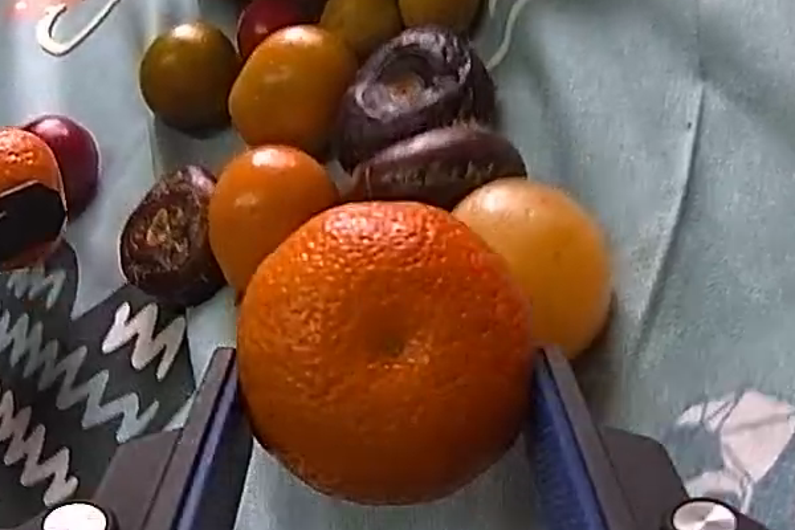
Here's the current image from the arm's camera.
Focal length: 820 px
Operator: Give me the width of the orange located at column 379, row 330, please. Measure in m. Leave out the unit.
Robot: 0.041
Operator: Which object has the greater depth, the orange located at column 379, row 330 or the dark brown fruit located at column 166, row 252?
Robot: dark brown fruit
